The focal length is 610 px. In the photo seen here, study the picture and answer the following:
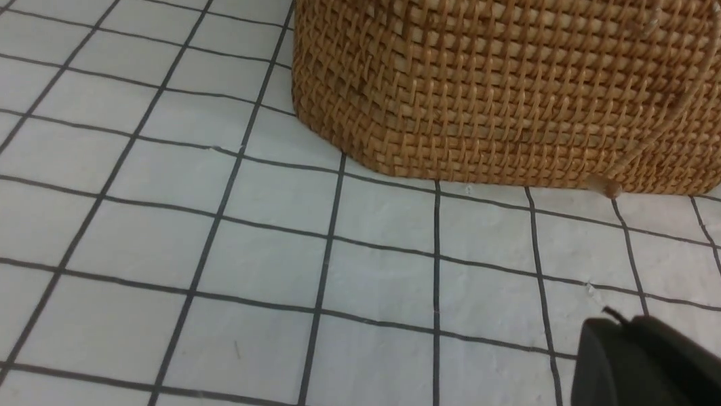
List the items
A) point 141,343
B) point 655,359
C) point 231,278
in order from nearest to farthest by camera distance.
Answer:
point 655,359, point 141,343, point 231,278

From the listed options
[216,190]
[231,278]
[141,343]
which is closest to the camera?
[141,343]

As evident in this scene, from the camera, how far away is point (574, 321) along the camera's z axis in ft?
0.848

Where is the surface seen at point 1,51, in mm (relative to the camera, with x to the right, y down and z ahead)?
(-176, -74, 309)

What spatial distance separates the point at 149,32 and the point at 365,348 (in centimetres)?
21.9

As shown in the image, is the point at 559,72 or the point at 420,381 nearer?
the point at 420,381

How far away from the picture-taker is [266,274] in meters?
0.246

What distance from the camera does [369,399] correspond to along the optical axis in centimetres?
21.7

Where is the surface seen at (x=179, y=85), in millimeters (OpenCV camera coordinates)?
(-92, -60, 316)

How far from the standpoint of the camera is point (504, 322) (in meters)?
0.251

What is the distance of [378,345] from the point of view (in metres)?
0.233

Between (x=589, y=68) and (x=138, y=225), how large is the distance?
0.660 feet

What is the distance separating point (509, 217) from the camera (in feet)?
0.970

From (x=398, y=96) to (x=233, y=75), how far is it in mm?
107

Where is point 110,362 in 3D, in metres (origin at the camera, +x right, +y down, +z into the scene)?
(-0.084, 0.054, 0.210)

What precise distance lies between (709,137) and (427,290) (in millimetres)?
169

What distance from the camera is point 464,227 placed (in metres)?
0.285

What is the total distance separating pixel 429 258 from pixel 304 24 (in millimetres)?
123

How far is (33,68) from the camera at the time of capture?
0.305 meters

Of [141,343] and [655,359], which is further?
[141,343]

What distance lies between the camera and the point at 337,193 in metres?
0.285

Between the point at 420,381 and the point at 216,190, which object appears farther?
the point at 216,190

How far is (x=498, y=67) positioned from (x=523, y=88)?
17 mm
